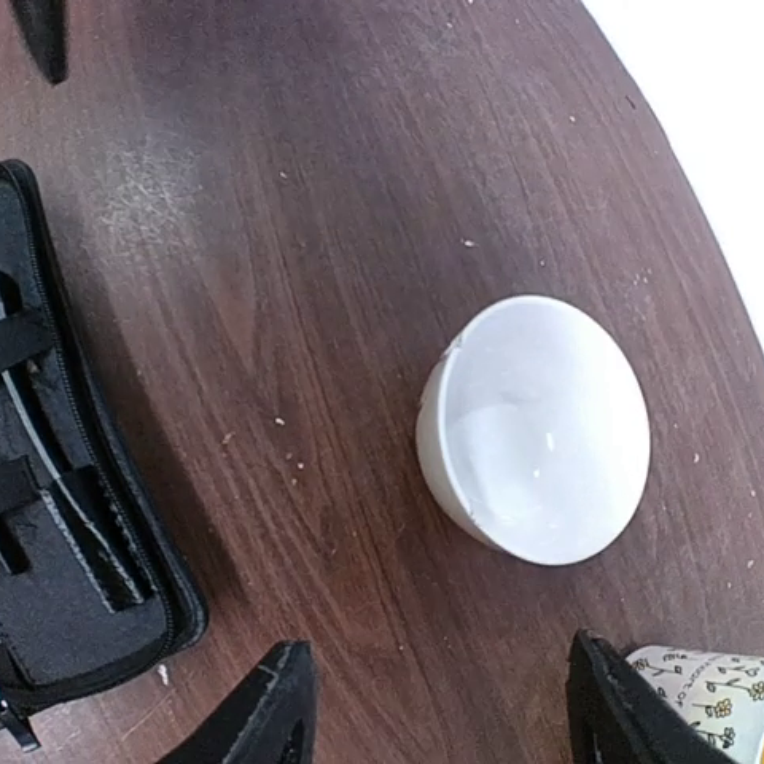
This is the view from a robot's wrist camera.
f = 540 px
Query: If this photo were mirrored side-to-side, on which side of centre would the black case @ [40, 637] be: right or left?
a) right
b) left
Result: a) right
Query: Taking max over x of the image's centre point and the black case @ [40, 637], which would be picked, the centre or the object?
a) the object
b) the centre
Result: b) the centre
